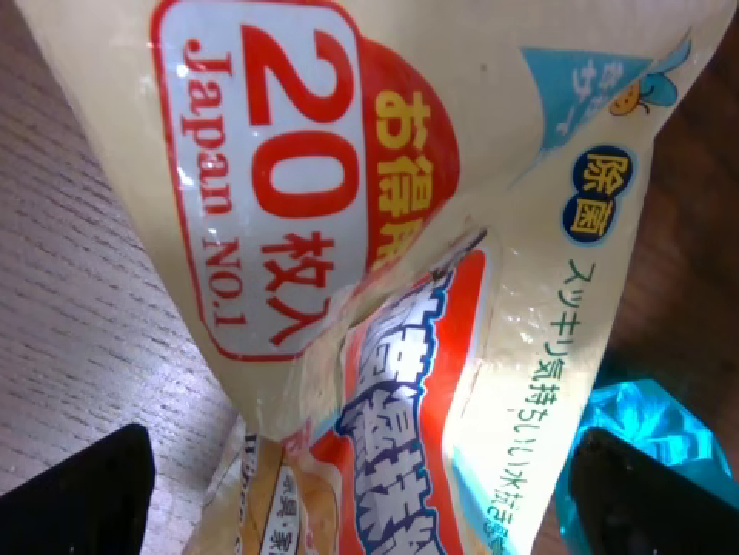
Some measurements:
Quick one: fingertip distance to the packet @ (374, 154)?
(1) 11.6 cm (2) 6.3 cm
2
